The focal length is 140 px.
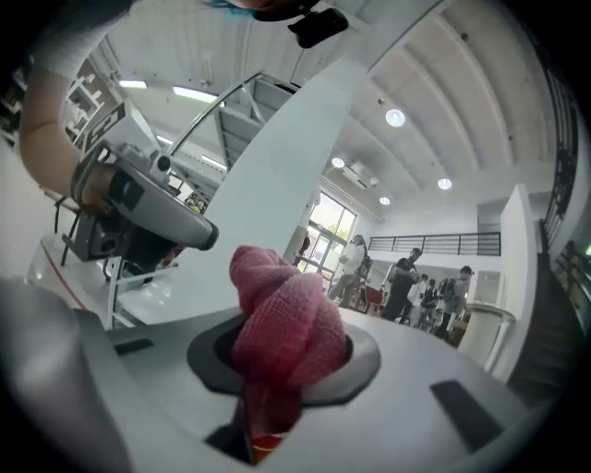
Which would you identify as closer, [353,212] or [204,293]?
[204,293]

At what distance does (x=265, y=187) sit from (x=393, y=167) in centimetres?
666.0

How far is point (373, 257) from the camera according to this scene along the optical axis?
6.385 meters

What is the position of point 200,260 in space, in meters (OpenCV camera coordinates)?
(-0.291, 0.080, 0.397)

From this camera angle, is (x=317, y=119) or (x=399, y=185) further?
(x=399, y=185)

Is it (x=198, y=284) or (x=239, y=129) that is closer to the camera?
(x=198, y=284)

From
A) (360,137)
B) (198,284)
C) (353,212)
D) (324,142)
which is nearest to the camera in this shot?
(198,284)

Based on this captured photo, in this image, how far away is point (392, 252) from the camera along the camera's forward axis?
552.2 cm

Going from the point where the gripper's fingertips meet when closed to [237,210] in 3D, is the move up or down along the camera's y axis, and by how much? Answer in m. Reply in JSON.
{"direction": "up", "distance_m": 0.135}

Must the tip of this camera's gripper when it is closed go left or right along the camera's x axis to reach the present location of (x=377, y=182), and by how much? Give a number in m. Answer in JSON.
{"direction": "right", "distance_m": 3.683}

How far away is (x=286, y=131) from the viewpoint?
48.0cm

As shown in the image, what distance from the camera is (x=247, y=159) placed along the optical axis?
0.446 m

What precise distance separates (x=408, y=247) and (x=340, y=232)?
321.3cm

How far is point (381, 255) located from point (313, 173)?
7014mm

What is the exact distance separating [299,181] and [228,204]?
265 mm

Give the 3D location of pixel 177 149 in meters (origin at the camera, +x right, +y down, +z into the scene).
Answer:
(-0.554, -0.418, 0.499)

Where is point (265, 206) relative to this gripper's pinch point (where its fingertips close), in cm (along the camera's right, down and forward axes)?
(-8.3, -15.1, 35.8)

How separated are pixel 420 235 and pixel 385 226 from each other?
1.964m

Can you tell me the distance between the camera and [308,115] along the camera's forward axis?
50.2cm

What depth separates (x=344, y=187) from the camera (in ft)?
20.973

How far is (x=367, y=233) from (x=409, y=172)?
11.758 feet

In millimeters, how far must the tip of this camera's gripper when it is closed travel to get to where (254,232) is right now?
371

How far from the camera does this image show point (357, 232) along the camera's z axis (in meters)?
6.819

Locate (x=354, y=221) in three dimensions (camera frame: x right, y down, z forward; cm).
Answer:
(326.9, -73.3, 696.4)

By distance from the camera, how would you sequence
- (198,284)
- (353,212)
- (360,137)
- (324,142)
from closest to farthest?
(198,284)
(324,142)
(360,137)
(353,212)

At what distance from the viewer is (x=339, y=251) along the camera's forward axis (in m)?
6.531

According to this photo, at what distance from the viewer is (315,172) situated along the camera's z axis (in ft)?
1.684
